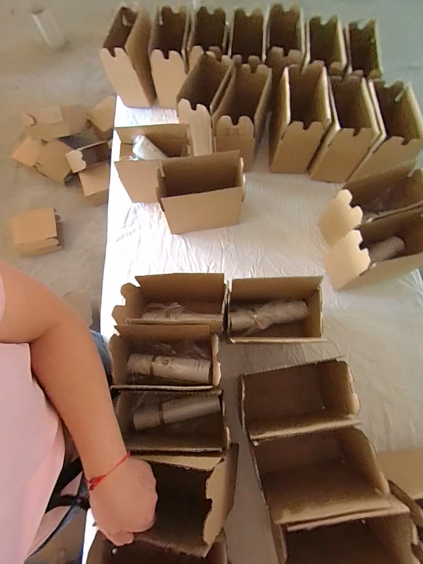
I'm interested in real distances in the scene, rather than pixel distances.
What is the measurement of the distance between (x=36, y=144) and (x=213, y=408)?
1.68 meters

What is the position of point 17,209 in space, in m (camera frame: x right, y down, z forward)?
(-1.156, -0.432, 1.568)

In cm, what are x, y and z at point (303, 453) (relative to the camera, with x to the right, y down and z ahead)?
(19.1, 35.8, 54.8)

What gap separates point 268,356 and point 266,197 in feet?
1.41

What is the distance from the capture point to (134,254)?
71.2 cm

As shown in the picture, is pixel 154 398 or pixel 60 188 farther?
pixel 60 188

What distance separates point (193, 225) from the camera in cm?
67.6

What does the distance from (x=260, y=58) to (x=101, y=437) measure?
89.8 centimetres

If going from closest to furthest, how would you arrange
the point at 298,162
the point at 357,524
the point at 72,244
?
the point at 357,524 → the point at 298,162 → the point at 72,244

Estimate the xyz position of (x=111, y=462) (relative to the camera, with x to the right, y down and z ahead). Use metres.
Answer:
(-0.120, 0.217, 0.315)

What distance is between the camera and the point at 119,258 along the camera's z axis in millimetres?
711

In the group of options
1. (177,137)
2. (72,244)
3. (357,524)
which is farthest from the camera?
(72,244)

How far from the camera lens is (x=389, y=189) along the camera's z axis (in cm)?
62.0

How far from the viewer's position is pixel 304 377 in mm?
547

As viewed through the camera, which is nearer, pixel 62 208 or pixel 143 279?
pixel 143 279

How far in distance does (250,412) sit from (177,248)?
42.4 cm

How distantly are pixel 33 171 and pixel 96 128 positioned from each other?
0.45 metres

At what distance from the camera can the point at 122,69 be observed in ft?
2.49

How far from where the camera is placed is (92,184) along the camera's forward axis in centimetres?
143.4

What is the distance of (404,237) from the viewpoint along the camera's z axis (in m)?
0.62

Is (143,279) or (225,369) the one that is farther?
(225,369)

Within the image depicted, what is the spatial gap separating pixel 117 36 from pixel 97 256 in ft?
3.10

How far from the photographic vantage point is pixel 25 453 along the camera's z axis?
0.23 metres
